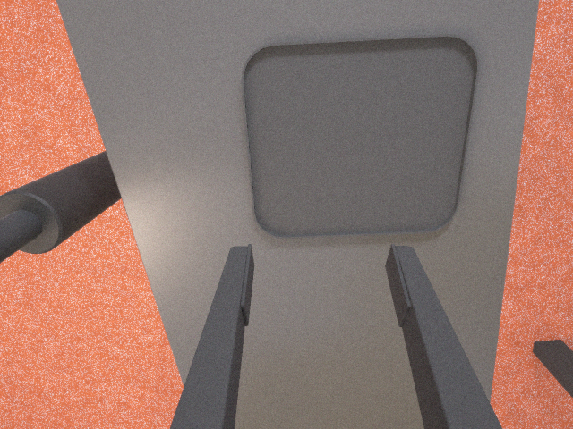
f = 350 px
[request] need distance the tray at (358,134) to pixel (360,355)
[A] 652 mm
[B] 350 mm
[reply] [B]
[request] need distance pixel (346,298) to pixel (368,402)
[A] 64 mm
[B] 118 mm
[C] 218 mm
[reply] [C]
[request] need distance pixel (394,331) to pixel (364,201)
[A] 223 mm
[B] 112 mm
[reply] [A]
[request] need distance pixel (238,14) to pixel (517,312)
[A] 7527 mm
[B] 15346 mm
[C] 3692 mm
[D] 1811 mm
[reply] [D]
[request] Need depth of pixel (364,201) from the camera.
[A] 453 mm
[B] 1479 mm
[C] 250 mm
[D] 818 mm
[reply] [A]
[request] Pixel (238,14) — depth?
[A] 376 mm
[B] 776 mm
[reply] [A]
